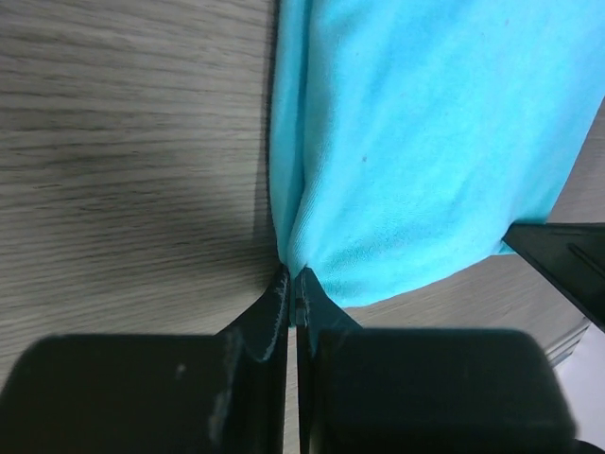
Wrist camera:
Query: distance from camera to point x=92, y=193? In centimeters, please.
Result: Approximately 9.7 centimeters.
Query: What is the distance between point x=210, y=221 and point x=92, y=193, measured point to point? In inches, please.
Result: Approximately 1.4 inches.
